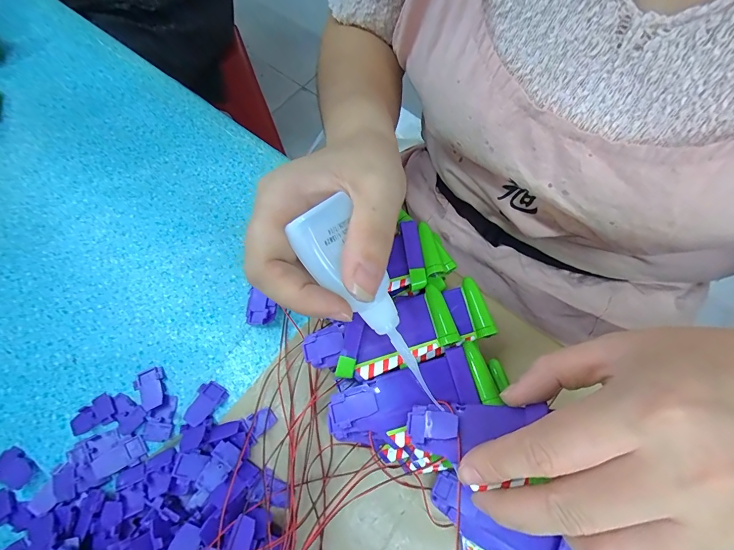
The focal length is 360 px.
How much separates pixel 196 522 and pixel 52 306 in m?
0.18

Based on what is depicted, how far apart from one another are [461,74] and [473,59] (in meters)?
0.01

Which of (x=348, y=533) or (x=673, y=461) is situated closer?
(x=673, y=461)

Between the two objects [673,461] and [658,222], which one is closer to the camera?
[673,461]

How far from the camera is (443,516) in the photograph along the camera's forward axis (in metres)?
0.21

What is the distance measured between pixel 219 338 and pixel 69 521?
0.12 meters

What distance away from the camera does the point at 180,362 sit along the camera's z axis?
239 millimetres

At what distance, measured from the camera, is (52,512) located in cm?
19.7

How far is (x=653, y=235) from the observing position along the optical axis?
21.4 cm

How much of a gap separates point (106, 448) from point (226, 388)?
0.07m

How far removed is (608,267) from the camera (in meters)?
0.30

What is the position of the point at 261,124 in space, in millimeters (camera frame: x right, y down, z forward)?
(-300, -428, 1020)

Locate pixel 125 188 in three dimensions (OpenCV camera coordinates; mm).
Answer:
(-193, -69, 286)

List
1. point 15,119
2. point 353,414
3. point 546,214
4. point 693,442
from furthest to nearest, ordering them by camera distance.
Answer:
point 15,119 → point 546,214 → point 353,414 → point 693,442

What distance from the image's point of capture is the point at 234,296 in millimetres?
260

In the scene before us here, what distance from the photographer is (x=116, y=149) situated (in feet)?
0.99

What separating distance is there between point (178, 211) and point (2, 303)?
0.13 m

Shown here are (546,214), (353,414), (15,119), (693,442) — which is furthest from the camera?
(15,119)

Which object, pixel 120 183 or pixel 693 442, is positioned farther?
pixel 120 183

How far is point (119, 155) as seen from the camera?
299 mm

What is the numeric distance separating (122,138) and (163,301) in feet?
0.52

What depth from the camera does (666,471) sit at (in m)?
0.12

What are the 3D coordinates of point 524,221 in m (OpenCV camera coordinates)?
(0.124, -0.042, 0.282)
